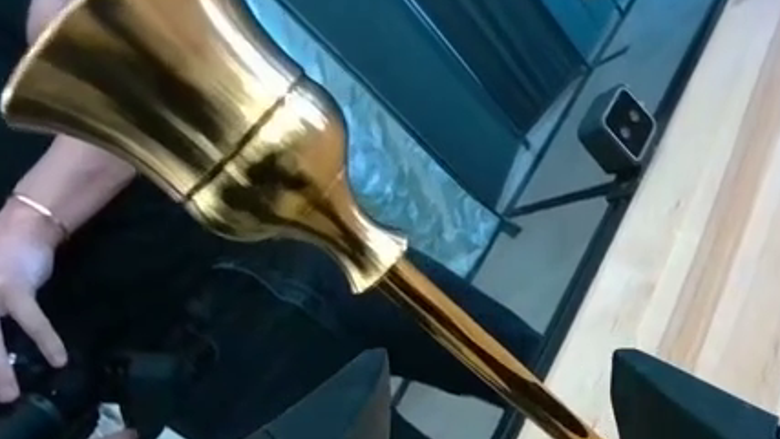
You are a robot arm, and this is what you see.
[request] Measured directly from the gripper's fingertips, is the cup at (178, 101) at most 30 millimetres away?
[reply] no
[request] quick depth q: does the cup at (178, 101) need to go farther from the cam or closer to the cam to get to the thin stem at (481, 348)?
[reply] farther
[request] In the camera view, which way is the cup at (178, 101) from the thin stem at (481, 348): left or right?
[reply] left
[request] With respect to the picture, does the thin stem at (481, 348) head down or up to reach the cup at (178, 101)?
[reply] up
